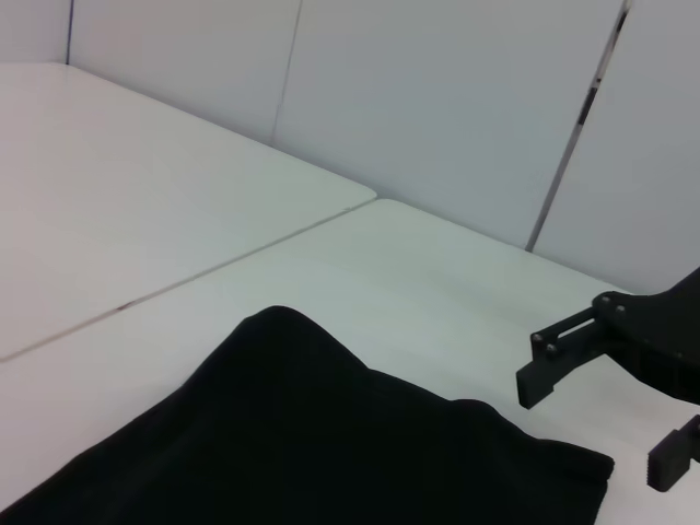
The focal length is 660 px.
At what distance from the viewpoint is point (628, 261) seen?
77.8 cm

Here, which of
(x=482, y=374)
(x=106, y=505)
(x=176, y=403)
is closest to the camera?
(x=106, y=505)

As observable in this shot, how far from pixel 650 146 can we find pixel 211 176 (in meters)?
0.487

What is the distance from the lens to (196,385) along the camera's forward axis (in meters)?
0.412

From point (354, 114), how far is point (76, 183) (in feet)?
1.231

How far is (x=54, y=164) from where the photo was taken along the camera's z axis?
680mm

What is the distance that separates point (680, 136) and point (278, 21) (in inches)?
20.19

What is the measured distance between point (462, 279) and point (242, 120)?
44.1cm

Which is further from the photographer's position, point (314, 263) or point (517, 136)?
point (517, 136)

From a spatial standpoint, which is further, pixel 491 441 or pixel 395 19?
pixel 395 19

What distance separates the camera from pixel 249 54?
0.923 meters

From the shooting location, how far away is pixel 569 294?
72.8cm

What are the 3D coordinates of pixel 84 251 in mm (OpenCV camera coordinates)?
(-206, -13, 536)

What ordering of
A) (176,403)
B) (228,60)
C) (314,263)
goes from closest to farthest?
(176,403)
(314,263)
(228,60)

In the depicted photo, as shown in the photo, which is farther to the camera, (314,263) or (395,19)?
(395,19)

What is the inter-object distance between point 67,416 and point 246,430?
0.098 metres

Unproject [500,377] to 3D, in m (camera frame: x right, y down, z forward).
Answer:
(0.124, 0.088, 0.527)

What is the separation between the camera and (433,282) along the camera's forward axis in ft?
2.177

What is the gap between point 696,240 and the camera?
0.738 m

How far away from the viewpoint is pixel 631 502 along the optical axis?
1.376 ft

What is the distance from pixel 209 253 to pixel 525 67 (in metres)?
0.427

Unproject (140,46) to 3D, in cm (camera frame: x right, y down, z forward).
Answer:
(-30.2, -33.0, 100.5)

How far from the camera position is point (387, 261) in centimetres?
67.9
